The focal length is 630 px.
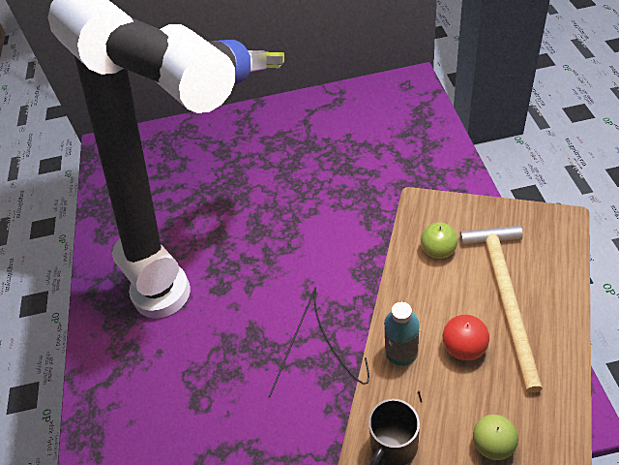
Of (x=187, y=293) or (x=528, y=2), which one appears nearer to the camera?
(x=187, y=293)

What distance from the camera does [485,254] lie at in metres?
1.169

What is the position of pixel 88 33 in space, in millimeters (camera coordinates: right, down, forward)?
(-267, -240, 762)

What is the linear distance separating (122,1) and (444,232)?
2.630 feet

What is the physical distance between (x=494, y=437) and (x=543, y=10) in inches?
60.88

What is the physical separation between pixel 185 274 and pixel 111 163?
12.54 inches

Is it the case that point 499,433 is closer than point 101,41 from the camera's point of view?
No

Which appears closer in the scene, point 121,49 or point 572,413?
point 121,49

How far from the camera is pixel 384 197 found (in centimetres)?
128.8

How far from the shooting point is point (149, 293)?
3.606 ft

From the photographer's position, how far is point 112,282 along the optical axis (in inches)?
48.31

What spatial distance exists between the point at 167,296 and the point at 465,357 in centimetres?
53.3

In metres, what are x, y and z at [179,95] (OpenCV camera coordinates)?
(-0.159, -0.168, 0.772)

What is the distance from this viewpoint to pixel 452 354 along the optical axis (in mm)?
1016

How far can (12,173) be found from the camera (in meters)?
2.582

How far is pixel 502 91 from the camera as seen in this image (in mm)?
2210

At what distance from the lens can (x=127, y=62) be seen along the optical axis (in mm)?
793
